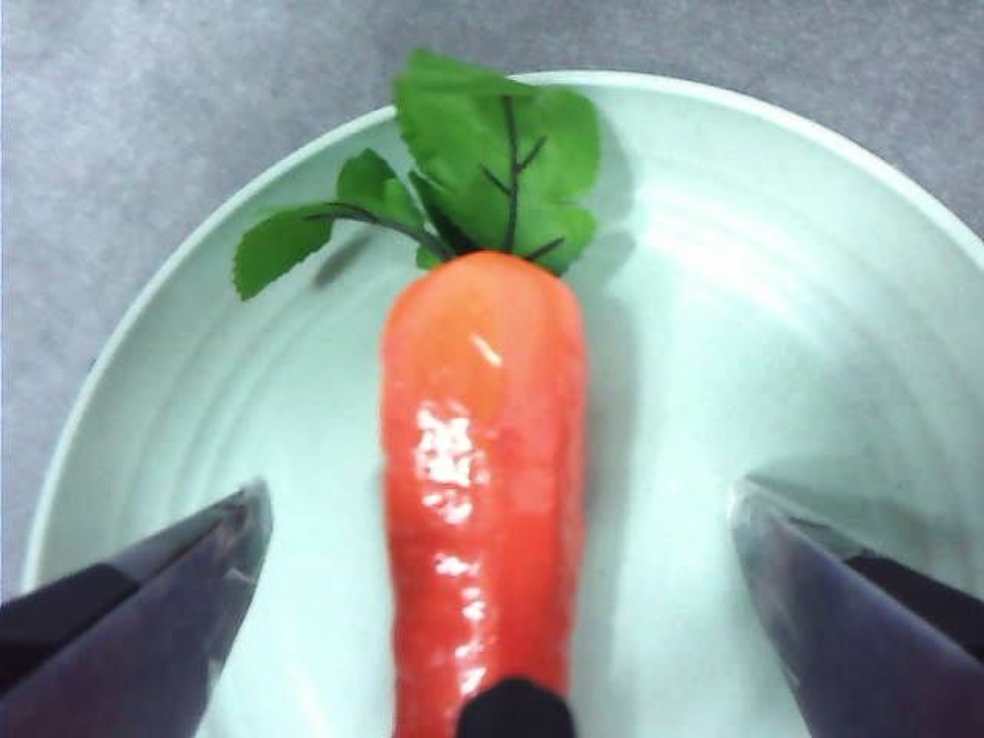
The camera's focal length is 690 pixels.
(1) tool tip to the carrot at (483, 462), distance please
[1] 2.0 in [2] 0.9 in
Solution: 2
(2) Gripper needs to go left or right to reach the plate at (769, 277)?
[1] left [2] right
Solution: 2
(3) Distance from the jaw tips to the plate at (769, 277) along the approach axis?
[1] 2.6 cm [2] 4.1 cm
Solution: 1
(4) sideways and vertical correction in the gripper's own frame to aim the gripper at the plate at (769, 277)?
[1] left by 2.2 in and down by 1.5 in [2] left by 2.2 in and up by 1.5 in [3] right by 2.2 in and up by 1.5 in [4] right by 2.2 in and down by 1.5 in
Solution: 3
